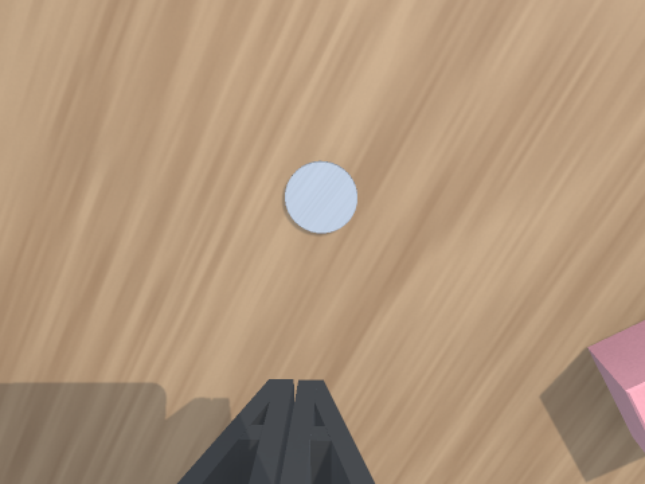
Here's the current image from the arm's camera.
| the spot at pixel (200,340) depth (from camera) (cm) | 15.8 |
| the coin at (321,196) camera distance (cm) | 14.1 |
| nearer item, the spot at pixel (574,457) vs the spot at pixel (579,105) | spot at pixel (579,105) |
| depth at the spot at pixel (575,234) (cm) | 14.3 |
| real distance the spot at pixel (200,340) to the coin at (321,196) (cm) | 5.5 |
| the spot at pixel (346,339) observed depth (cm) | 15.5 |
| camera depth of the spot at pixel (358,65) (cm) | 13.4 |
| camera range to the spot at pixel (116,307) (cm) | 15.6 |
